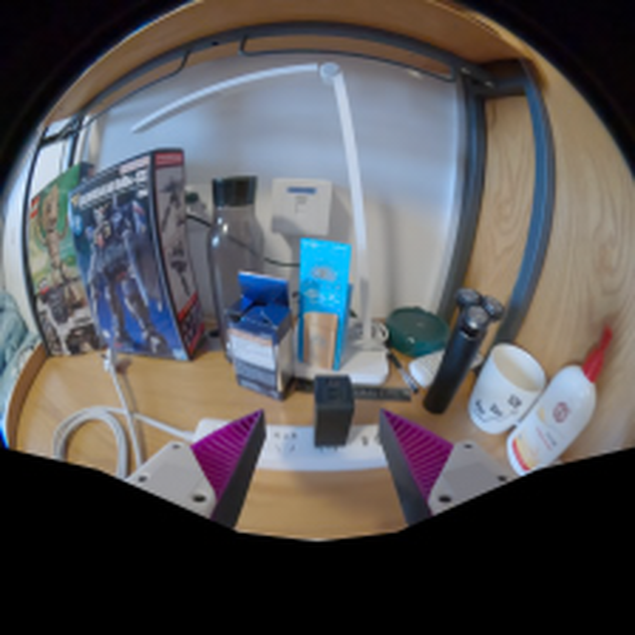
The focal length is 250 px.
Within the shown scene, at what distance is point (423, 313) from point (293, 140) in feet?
1.26

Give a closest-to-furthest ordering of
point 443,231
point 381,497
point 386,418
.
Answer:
point 386,418 < point 381,497 < point 443,231

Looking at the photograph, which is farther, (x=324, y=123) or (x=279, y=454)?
(x=324, y=123)

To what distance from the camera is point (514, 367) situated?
25.6 cm

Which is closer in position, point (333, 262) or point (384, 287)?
point (333, 262)

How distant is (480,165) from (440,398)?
391 mm

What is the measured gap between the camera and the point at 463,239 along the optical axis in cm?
38.1

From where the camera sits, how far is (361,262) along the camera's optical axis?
0.29m

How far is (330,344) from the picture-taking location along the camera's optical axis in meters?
0.29

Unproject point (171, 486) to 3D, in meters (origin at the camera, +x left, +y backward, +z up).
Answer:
(0.054, -0.062, -0.063)

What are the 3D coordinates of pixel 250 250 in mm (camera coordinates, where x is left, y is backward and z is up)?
(78, -275, 77)

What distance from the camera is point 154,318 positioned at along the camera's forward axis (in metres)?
0.29

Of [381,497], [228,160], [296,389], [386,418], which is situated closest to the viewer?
[386,418]

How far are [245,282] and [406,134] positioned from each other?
369 millimetres

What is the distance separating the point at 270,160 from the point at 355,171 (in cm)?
19.0

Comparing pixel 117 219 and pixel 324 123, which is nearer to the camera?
pixel 117 219

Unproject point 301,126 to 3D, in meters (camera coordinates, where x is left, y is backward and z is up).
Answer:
(0.026, -0.316, 0.312)

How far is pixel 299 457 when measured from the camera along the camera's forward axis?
0.21 m

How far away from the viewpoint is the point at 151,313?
288mm

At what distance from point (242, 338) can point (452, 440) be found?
27.8 cm

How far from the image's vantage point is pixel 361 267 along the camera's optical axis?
11.57 inches

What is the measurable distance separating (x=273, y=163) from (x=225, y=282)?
22.5 cm

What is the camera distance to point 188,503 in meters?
0.06
